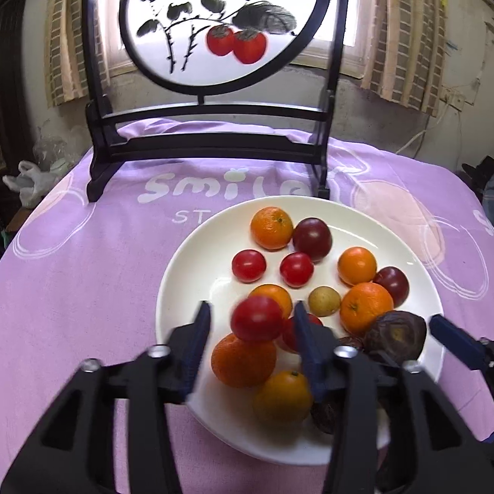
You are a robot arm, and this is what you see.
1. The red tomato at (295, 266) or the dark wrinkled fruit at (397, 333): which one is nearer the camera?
The dark wrinkled fruit
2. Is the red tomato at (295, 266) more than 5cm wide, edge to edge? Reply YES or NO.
NO
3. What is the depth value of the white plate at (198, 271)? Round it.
20cm
